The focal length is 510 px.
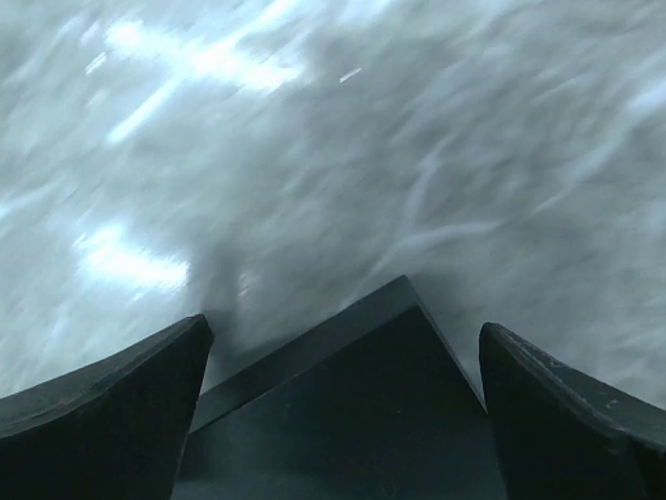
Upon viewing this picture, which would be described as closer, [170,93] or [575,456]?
[575,456]

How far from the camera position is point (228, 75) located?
137mm

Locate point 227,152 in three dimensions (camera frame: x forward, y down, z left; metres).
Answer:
(0.142, -0.026, 0.029)

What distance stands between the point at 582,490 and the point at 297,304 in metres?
0.09

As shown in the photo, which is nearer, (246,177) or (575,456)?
(575,456)

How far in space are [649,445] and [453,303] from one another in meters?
0.09

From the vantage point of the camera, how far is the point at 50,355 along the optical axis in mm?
159

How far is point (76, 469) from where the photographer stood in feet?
0.28

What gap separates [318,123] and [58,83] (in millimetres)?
68

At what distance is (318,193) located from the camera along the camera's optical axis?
144 millimetres

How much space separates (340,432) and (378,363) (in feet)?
0.08

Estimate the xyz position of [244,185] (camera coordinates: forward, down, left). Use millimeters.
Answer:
(144, -18, 24)

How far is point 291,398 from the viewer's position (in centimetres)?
13.8

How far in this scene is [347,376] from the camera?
136 millimetres

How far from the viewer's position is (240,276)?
0.15 m

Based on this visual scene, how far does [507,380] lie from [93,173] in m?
0.12

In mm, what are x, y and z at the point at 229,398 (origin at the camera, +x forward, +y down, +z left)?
(147, 43, 29)

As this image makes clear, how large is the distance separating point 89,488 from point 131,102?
95 mm

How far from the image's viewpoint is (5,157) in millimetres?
143

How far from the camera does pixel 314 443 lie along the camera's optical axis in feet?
0.46

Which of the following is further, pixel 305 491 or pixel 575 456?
pixel 305 491
